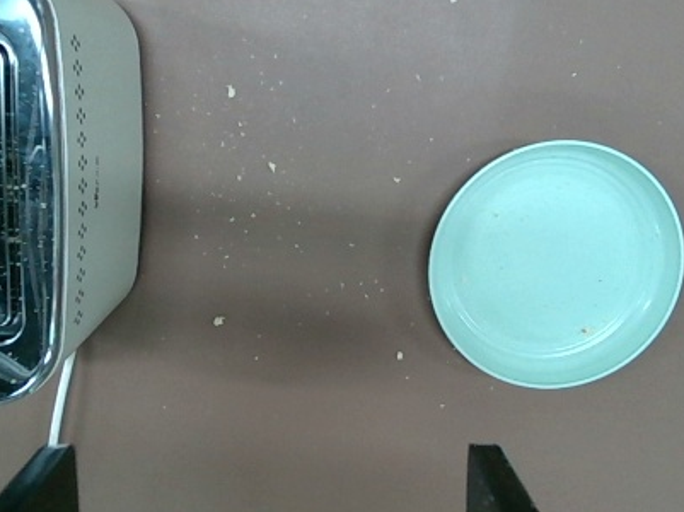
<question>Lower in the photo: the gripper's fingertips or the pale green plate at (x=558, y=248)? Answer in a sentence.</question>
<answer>In the photo, the gripper's fingertips appear lower than the pale green plate at (x=558, y=248).</answer>
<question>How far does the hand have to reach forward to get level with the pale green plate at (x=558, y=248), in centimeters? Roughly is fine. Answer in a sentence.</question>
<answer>The forward distance from the fingertips along the tool axis to the pale green plate at (x=558, y=248) is 36 cm.</answer>
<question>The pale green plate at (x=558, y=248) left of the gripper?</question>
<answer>No.</answer>
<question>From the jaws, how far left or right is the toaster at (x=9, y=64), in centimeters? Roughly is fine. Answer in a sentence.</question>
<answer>The off-center distance of the toaster at (x=9, y=64) from the gripper centerline is 14 cm to the left.</answer>
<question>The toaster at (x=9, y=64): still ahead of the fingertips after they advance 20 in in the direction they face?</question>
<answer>No.</answer>
